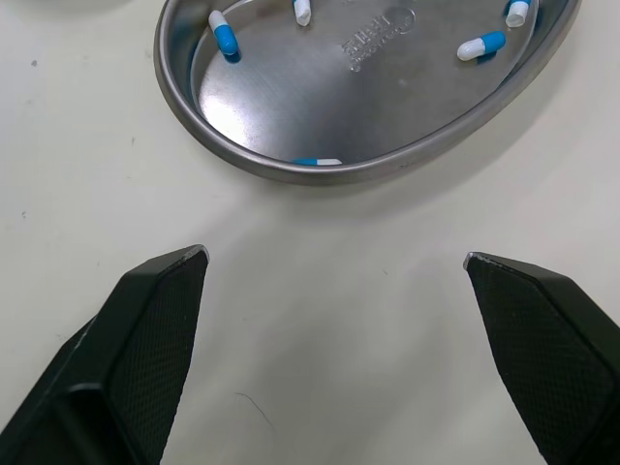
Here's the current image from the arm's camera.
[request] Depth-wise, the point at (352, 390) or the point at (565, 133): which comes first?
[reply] the point at (352, 390)
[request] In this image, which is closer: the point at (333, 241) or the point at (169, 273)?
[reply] the point at (169, 273)
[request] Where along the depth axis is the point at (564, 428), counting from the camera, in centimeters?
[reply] 6.4 cm
